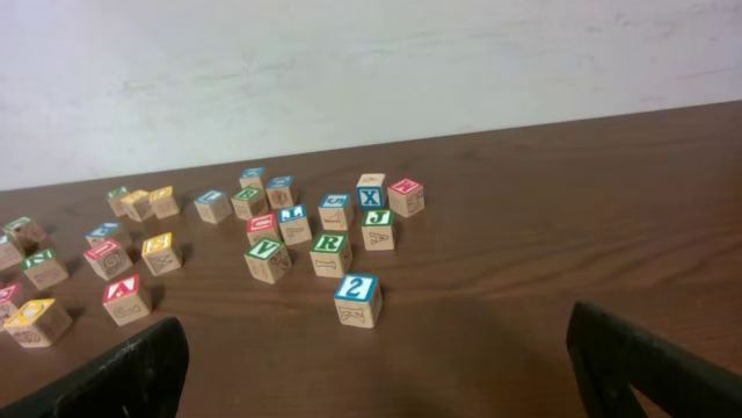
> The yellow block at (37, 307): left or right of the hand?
left
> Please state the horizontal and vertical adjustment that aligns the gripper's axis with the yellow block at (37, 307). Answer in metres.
left: 0.303 m and down: 0.153 m
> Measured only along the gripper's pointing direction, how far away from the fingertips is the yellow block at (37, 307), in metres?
approximately 0.198 m
